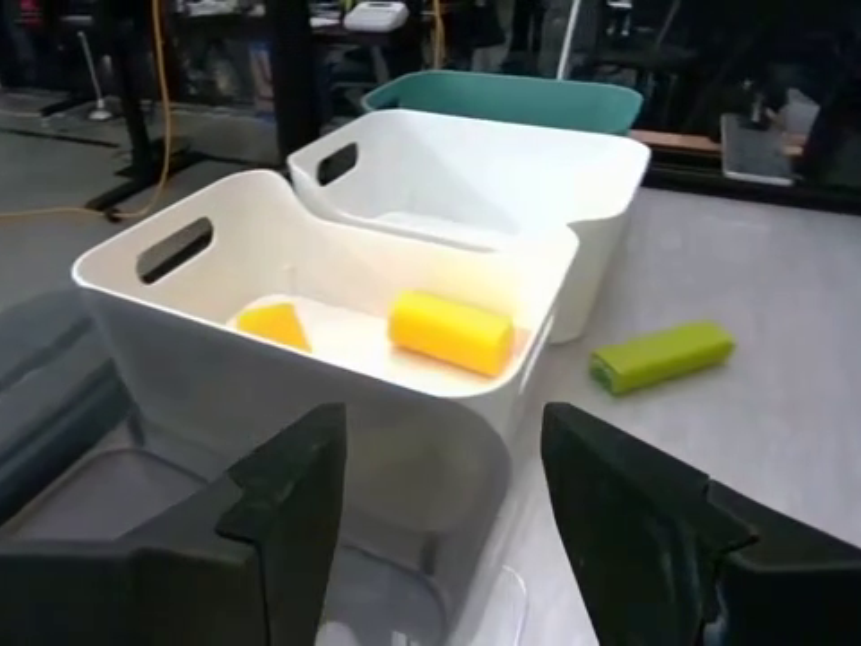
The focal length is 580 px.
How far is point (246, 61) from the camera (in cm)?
345.5
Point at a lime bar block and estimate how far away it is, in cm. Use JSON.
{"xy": [634, 365], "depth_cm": 29.3}
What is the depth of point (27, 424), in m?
0.24
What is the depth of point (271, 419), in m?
0.22
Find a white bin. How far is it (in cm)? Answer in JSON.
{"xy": [467, 182], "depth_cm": 42.1}
